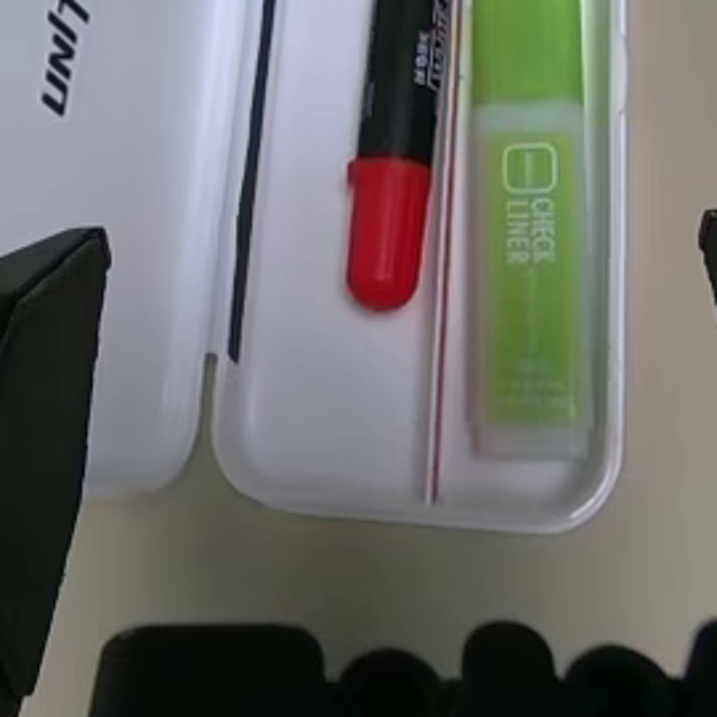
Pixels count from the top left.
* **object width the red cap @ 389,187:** 0.6 inches
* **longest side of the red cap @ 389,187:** 1.4 inches
